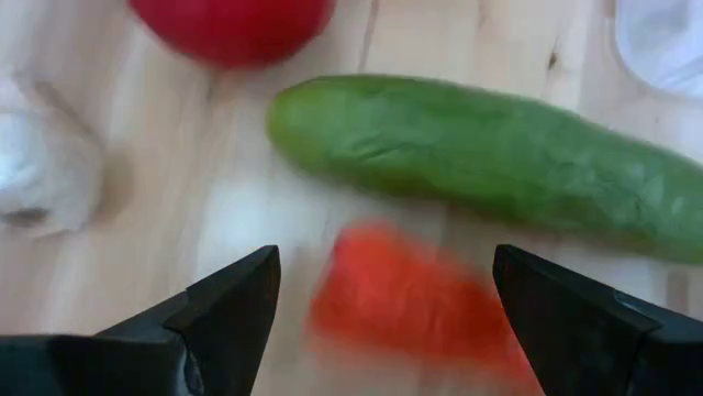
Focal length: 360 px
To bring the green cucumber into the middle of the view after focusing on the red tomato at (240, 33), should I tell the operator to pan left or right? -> Right.
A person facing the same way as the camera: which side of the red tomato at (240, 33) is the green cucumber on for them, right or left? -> Right.
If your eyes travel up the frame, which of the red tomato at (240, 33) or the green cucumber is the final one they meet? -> The red tomato.
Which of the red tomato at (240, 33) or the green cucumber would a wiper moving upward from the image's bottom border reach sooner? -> The green cucumber.
